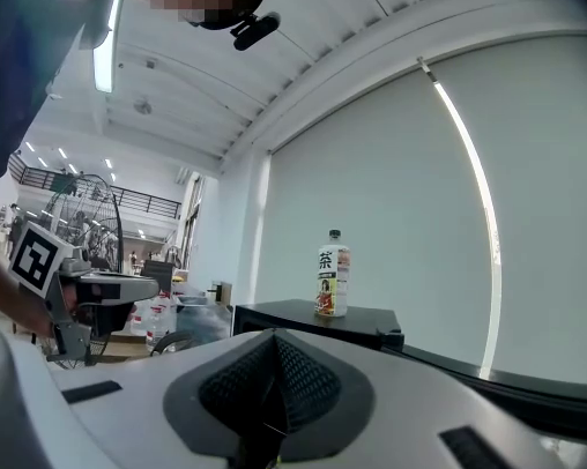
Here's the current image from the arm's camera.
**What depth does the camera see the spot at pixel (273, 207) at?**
Approximately 2.17 metres.

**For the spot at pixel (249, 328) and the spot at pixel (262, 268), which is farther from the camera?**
The spot at pixel (262, 268).

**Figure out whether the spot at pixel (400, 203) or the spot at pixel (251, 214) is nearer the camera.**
The spot at pixel (400, 203).

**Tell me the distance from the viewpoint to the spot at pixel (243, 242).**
Approximately 1.97 metres.

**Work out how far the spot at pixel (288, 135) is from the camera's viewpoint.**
Approximately 2.21 metres.

